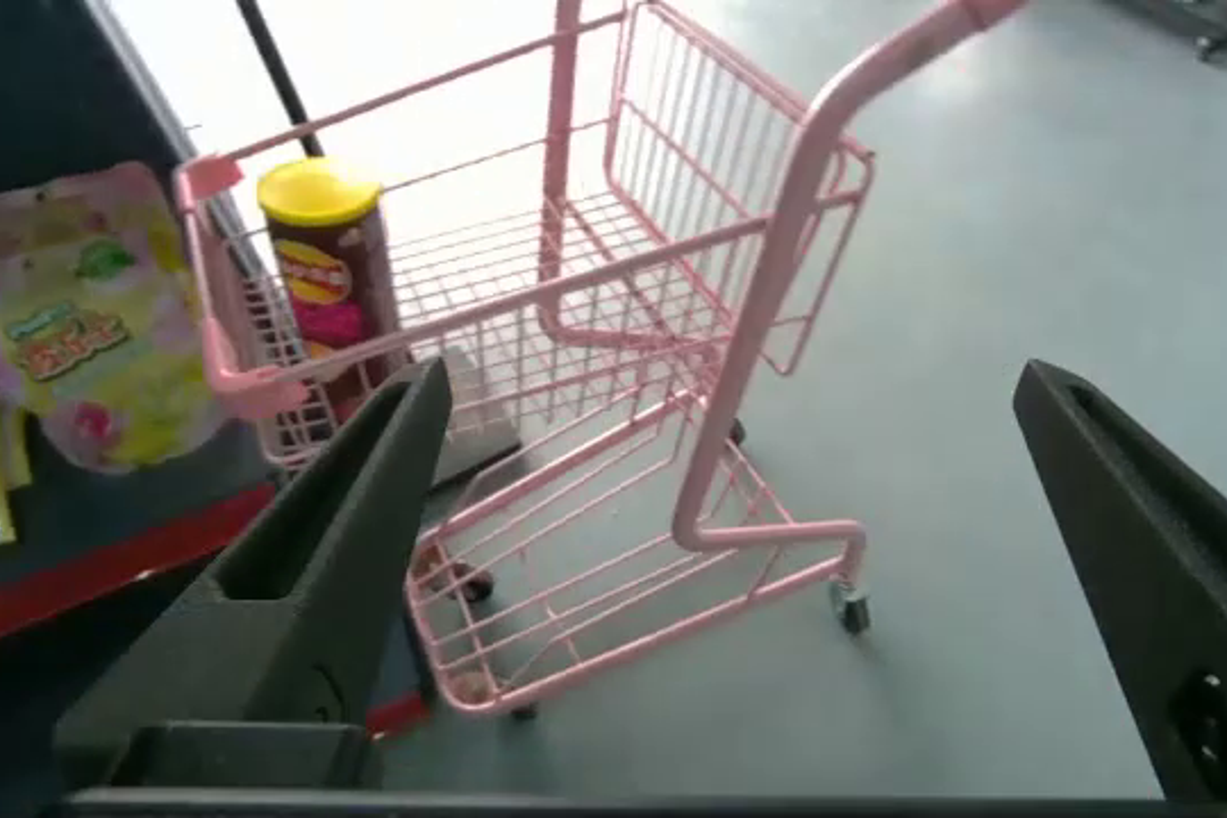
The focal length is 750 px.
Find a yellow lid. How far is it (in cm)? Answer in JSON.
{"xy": [314, 194], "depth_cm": 43.6}
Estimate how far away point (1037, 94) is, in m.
2.134
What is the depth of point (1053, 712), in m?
1.024
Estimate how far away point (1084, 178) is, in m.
1.857
